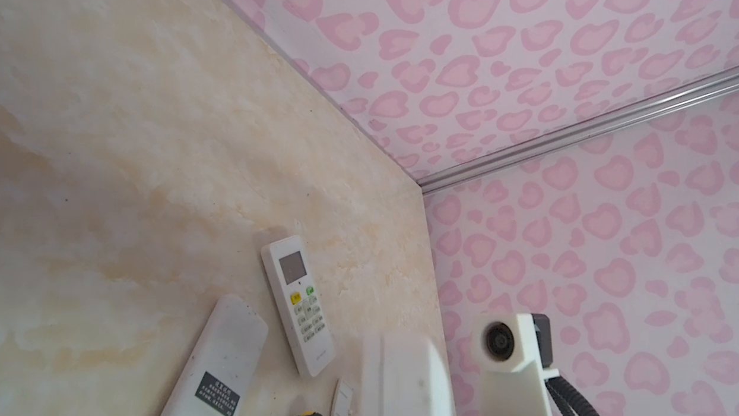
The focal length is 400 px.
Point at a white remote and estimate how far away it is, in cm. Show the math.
Location: (285, 255)
Edge pixels: (279, 240), (321, 371)
Apparent size = sqrt((321 - 279)**2 + (371 - 240)**2) = 138 px
Actual size ~ 13.2 cm
Distance from the camera = focal length * actual size / apparent size = 400 * 13.2 / 138 = 38.3 cm
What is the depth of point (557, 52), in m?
0.654
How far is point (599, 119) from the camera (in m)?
0.843
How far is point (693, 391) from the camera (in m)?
0.697
